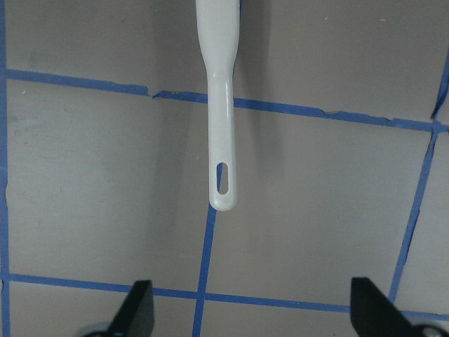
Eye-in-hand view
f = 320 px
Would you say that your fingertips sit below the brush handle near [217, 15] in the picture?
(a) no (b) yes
b
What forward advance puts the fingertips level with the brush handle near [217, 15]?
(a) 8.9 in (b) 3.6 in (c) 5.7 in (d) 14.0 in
c
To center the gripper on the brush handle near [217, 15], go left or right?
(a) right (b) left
b
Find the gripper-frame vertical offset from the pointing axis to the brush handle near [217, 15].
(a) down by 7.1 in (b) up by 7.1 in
b
